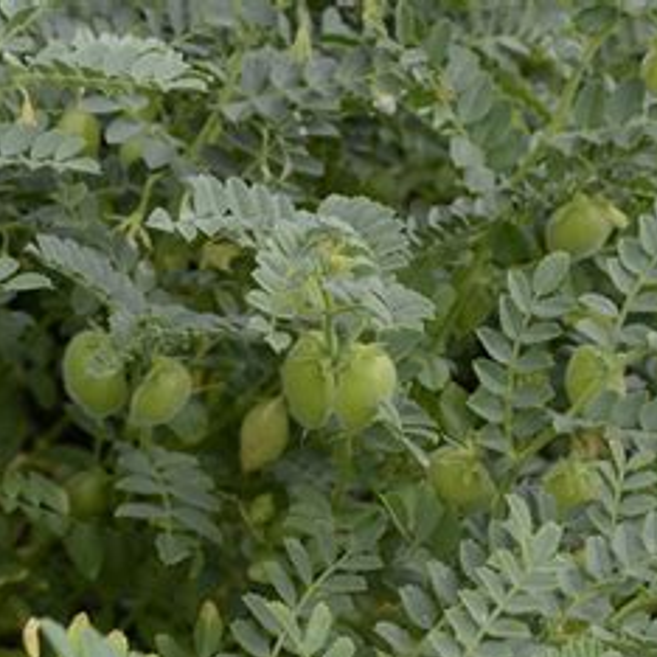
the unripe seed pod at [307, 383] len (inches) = 0.9
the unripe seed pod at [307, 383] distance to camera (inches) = 36.7
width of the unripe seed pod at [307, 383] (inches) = 0.5
